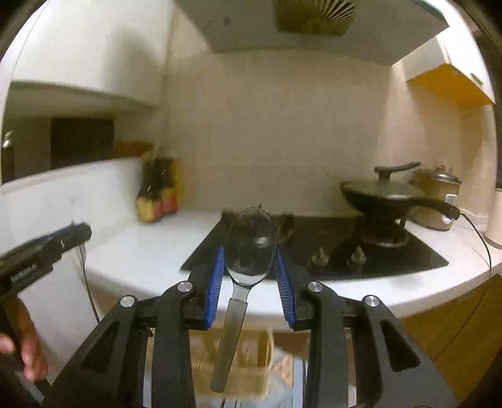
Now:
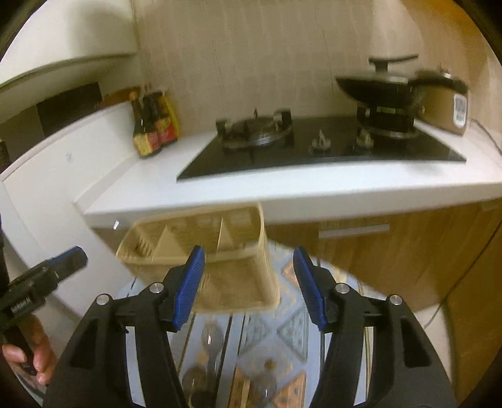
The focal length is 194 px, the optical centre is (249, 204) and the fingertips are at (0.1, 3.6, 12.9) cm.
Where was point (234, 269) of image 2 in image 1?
[242, 380]
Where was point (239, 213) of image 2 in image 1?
[248, 340]
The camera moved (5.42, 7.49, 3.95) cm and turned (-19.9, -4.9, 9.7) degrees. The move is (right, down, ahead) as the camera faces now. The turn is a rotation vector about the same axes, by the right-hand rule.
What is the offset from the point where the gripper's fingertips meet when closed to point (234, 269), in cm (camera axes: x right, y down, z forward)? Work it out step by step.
Same point in image 1: (242, 380)
Lens distortion: too large to triangulate
Estimated depth ≈ 17.9 cm
Right of the camera ≈ -1.5 cm
Down from the camera ≈ 6.3 cm
Offset = (right, down, depth) - fingertips = (-1.5, 6.3, 17.9) - (0.1, 3.6, 12.9) = (-1.6, 2.7, 5.0) cm
Between the fingers? no
